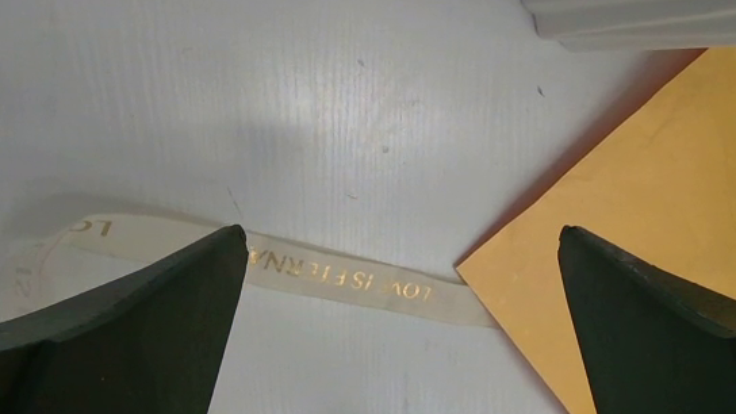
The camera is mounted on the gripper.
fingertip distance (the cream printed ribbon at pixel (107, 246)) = 0.15 m.
